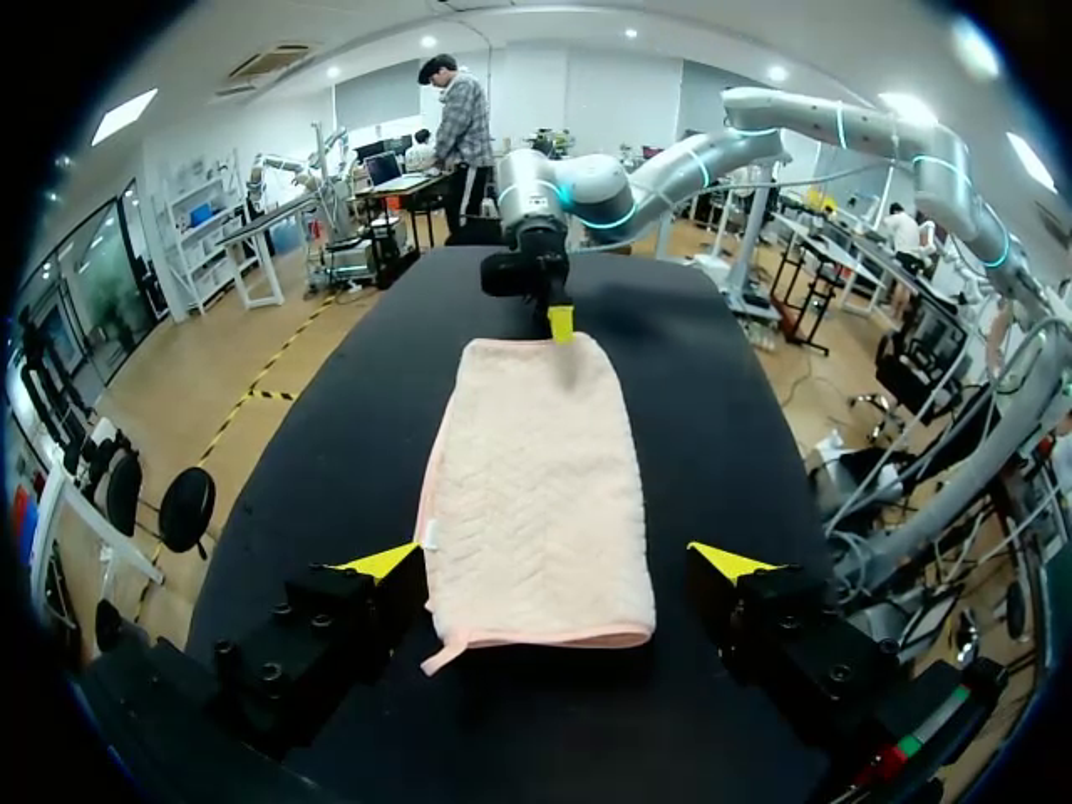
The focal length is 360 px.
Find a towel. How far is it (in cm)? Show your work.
Pixel: (538, 488)
Endpoints: (419, 505), (641, 480)
Size in the image = √((641 − 419)² + (505 − 480)²) = 223 px
Physical size ≈ 20.4 cm
Depth = focal length × physical size / size in the image = 360 × 20.4 / 223 = 32.9 cm
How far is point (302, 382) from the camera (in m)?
1.52
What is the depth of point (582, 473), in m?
0.31
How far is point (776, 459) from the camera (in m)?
0.37
